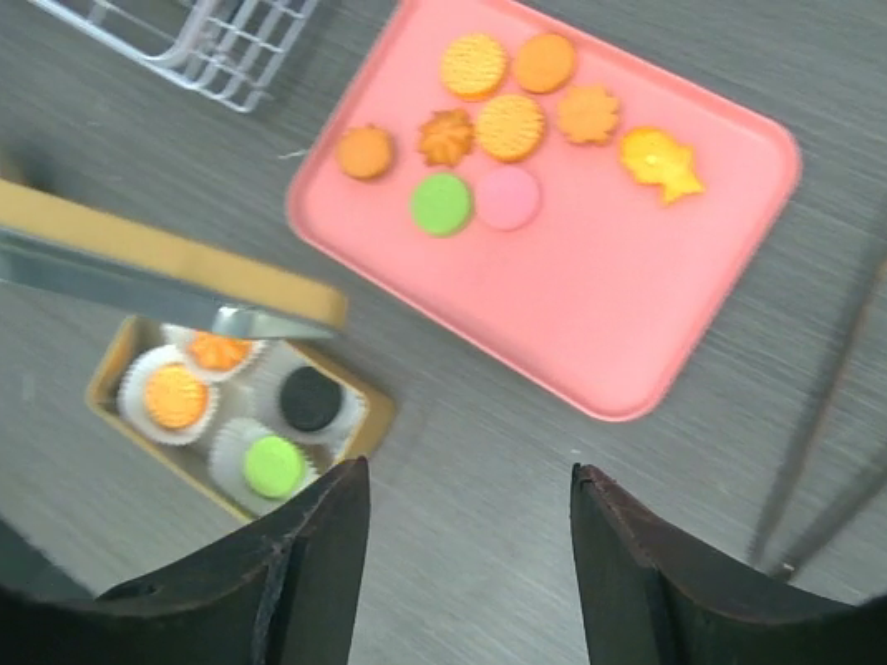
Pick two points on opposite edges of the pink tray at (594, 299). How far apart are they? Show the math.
Actual size ≈ 30.7 cm
Opposite edges: (361, 72), (725, 295)
Size in the image = sqrt((725 - 361)^2 + (295 - 72)^2) = 427 px
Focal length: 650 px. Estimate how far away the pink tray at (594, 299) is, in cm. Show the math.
Depth = focal length * actual size / size in the image = 650 * 30.7 / 427 = 46.7 cm
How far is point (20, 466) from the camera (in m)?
0.528
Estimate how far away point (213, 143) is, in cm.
51.1
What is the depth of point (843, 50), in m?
0.415
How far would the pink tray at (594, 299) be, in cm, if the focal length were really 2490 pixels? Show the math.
Depth = focal length * actual size / size in the image = 2490 * 30.7 / 427 = 179.0 cm
